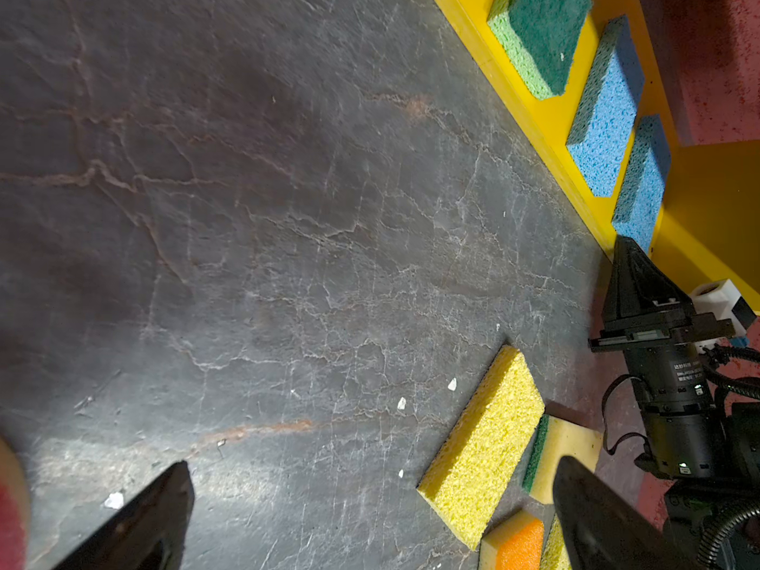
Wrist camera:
- If a sheet slid horizontally across the camera's lens and covered the pale yellow sponge at (465, 479) before the blue sponge at (606, 114), which side did it come in from, right or left?
- left
- Would the blue sponge at (606, 114) have to shift left in the image to move horizontally toward the pale yellow sponge at (465, 479)?
- yes
- If objects were handed over in order from the top of the image to the bottom, which of the pale yellow sponge at (465, 479) or the blue sponge at (606, 114) would be handed over last?
- the pale yellow sponge
